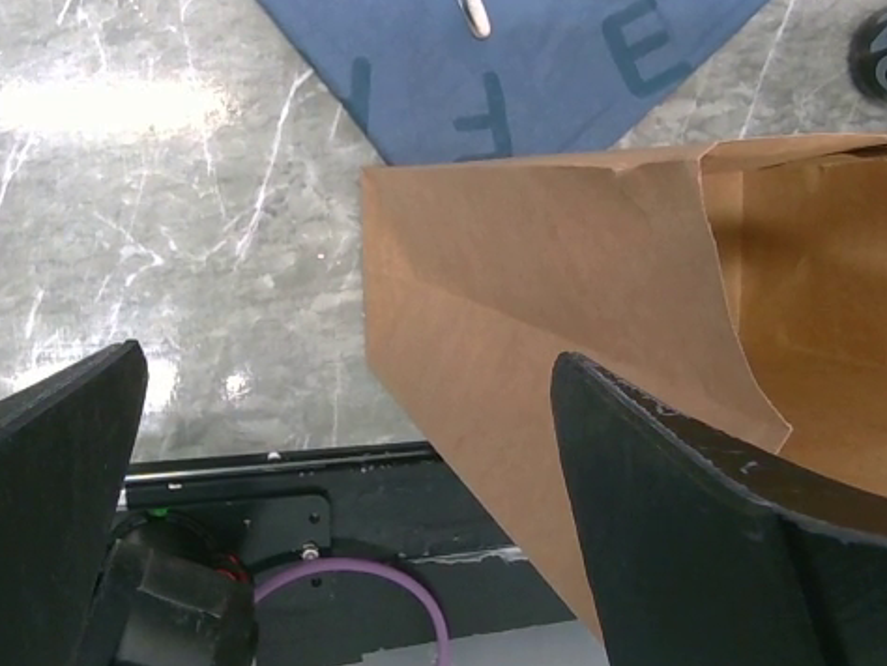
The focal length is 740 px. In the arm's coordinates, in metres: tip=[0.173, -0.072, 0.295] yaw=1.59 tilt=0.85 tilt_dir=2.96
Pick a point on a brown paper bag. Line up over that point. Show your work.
Brown paper bag: pixel (642, 255)
Going straight down, the gripper lands at: (260, 280)
Error right in the picture: about 0.068 m
Error up in the picture: about 0.023 m
Picture right, in the arm's axes = (cos(yaw), sin(yaw)) = (cos(1.59), sin(1.59)) = (-0.019, 1.000)
Picture up, in the arm's axes = (-sin(yaw), cos(yaw)) = (-1.000, -0.019)
Move = error right * picture right + error up * picture up = 0.068 * (-0.019, 1.000) + 0.023 * (-1.000, -0.019) = (-0.024, 0.068) m
Goal = tip + move = (0.173, -0.072) + (-0.024, 0.068) = (0.149, -0.004) m
Length of the move = sqrt((-0.024)^2 + 0.068^2) = 0.072 m
Lined up already (within 0.02 m)? 0.072 >= 0.02, so no
